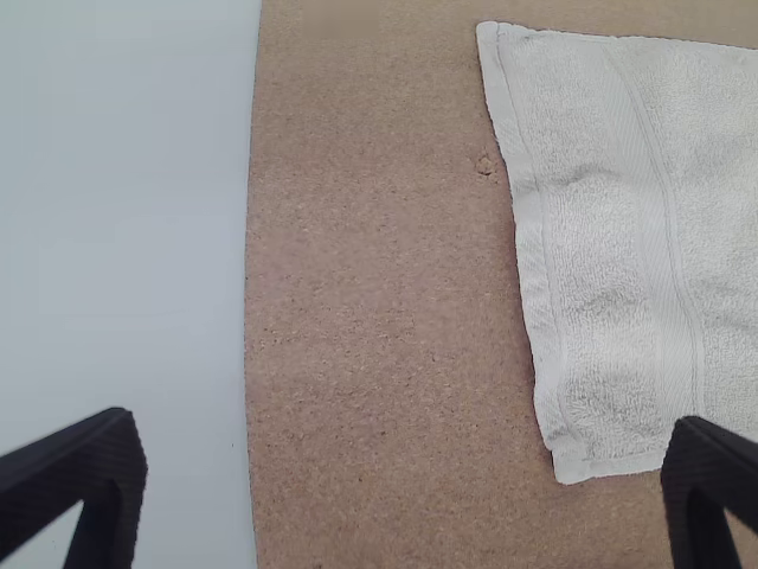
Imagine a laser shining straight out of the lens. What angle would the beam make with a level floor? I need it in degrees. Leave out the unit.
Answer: 68
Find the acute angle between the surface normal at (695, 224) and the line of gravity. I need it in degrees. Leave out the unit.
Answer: 0
